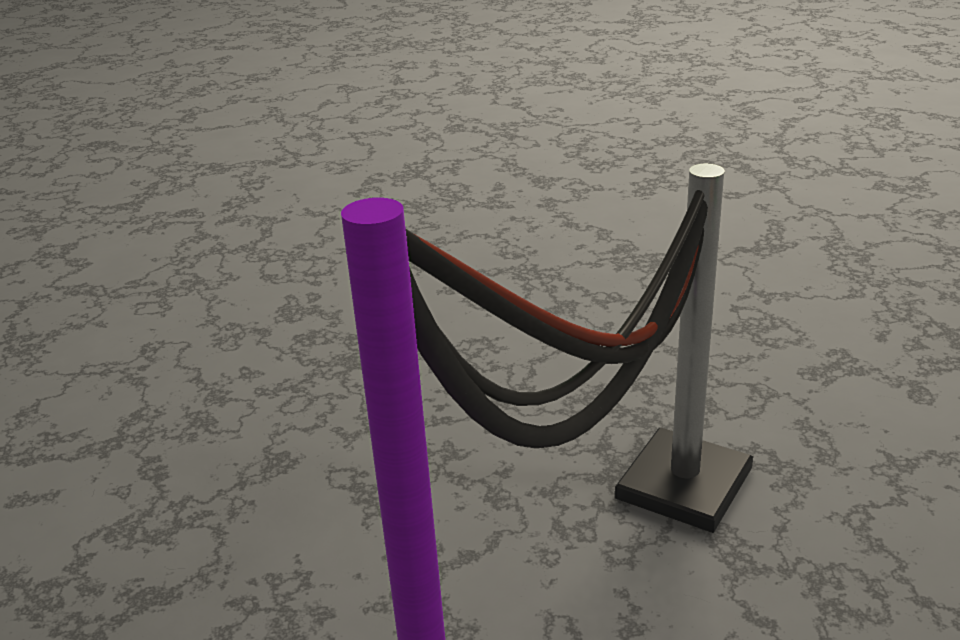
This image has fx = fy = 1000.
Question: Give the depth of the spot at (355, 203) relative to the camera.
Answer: 329 millimeters

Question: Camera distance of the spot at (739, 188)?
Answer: 1172 millimeters

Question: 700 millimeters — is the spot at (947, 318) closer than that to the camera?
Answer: No

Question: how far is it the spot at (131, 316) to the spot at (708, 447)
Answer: 575 millimeters

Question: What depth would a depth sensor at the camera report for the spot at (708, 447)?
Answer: 743 millimeters

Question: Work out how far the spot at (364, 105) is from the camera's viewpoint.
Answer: 1495 millimeters

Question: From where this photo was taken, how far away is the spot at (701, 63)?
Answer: 1588 millimeters

